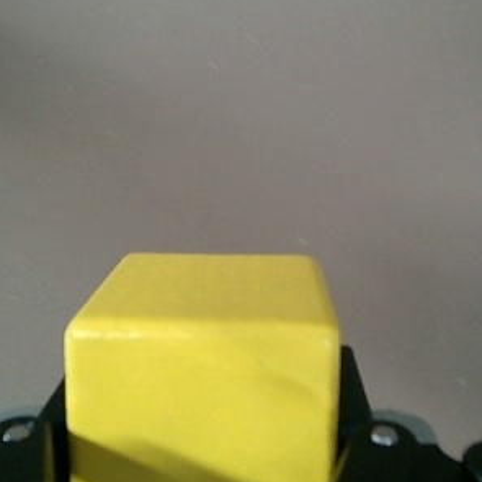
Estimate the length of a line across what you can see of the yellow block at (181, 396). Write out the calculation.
True size ≈ 5.0 cm
Edges: (67, 396), (337, 396)
Apparent size = 337 − 67 = 270 px
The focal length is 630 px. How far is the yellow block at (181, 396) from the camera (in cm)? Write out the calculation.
Distance from the camera = focal length × true size / apparent size = 630 × 5.0 / 270 = 11.7 cm
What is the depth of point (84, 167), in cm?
49.4
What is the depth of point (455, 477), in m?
0.110
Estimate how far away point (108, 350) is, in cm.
11.6
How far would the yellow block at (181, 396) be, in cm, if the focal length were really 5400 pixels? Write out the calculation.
Distance from the camera = focal length × true size / apparent size = 5400 × 5.0 / 270 = 100.0 cm
